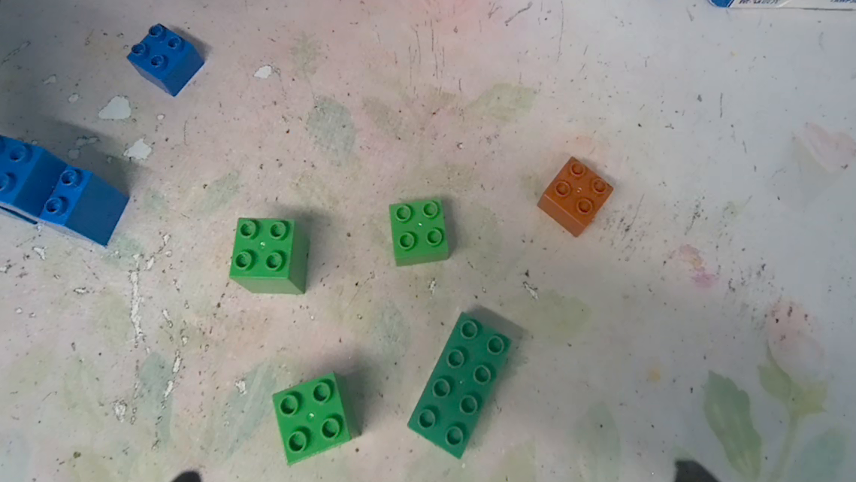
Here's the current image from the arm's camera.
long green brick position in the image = (x=462, y=386)
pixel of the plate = Not in the image
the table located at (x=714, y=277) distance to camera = 12.1 in
